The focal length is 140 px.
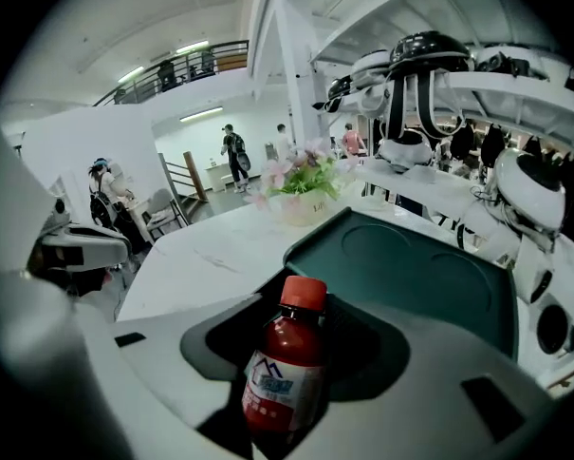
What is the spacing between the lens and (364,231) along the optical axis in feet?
0.577

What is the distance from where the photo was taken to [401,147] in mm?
538

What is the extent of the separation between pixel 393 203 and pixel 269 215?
1.318 m

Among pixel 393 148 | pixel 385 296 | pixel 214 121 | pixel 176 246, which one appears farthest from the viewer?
pixel 214 121

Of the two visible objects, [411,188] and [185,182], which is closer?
[411,188]

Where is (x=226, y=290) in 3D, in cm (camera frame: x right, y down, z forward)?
(-10.3, 10.2, 22.6)

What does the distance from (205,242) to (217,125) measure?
4.693 metres

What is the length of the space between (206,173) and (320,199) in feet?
15.709

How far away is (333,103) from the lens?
646mm

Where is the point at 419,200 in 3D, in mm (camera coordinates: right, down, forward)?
(532, -118, 442)

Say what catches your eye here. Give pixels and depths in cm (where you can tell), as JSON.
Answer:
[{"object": "red cap", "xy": [303, 293], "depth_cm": 8.9}, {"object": "small bottle", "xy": [285, 369]}]

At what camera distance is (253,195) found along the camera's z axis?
0.295m

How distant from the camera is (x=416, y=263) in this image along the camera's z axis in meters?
0.118

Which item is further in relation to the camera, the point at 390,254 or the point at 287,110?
the point at 287,110

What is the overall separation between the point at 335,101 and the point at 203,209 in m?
3.212

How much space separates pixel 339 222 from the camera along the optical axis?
0.200 m

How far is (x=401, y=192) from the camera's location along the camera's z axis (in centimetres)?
51.8

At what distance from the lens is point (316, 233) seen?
18.0cm
